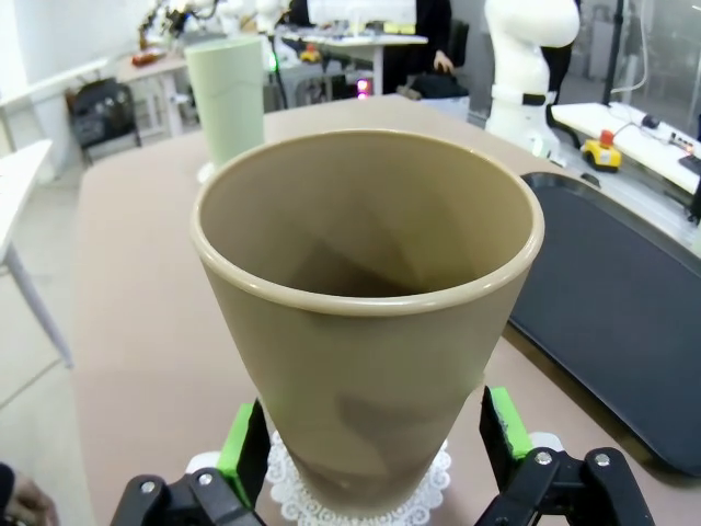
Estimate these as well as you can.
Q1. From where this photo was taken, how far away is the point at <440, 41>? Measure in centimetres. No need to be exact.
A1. 223

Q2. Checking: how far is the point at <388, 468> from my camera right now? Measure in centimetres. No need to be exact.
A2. 11

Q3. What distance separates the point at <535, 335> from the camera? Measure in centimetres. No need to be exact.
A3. 26

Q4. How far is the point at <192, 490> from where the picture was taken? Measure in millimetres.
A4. 86

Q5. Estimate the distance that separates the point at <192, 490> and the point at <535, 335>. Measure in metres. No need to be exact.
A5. 0.24

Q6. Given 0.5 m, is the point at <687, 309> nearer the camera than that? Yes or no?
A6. Yes.

